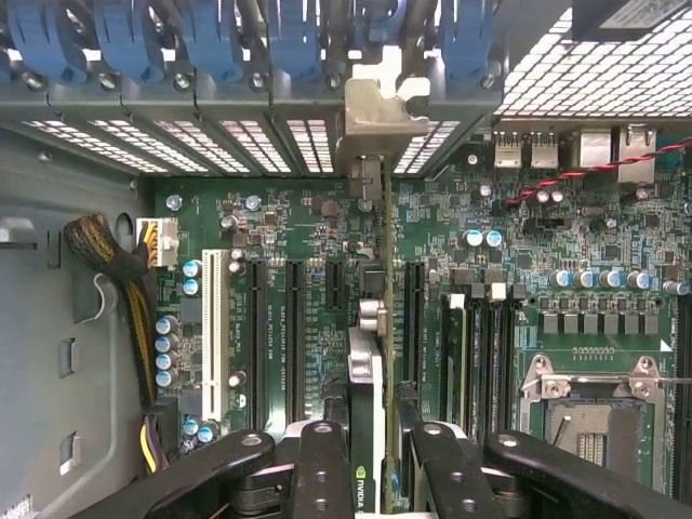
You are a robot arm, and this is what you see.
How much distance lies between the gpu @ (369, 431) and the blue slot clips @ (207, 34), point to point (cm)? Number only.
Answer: 12.2
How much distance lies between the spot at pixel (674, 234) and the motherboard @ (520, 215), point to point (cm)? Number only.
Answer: 8.2
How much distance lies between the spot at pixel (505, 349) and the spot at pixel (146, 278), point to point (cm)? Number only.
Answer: 18.7
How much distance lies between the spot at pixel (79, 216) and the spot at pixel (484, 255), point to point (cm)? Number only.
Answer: 18.9
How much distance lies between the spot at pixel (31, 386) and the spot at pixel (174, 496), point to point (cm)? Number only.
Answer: 10.6
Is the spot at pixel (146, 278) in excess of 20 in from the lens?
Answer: no
